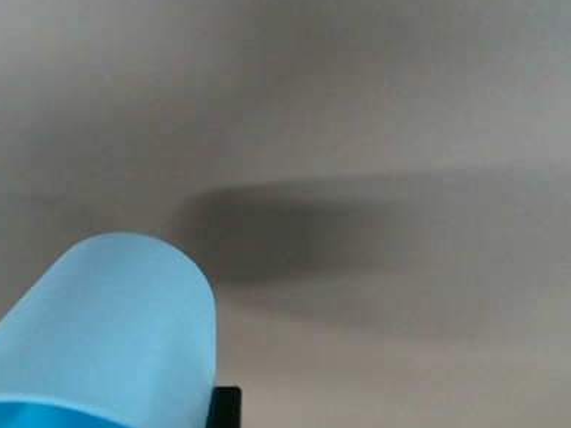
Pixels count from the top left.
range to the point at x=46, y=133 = 20.5 cm.
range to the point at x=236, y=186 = 20.8 cm.
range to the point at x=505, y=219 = 20.3 cm.
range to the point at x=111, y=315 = 15.0 cm.
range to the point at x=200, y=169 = 20.6 cm.
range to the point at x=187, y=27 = 17.8 cm.
